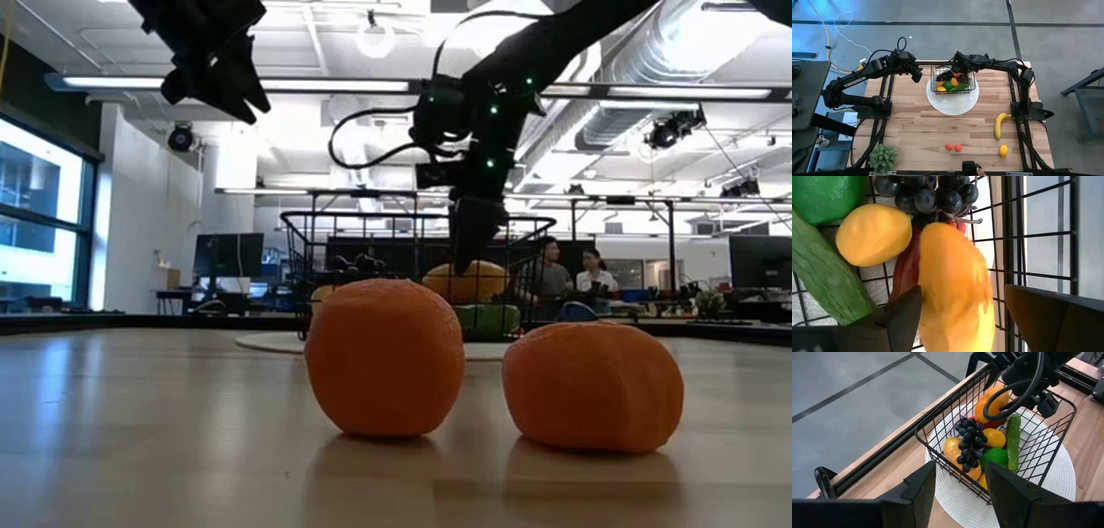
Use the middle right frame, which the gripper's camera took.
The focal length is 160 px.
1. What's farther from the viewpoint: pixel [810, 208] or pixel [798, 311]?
pixel [798, 311]
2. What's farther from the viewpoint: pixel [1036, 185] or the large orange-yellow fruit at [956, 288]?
pixel [1036, 185]
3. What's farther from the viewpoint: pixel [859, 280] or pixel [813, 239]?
pixel [859, 280]
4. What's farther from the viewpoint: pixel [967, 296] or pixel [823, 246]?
pixel [823, 246]
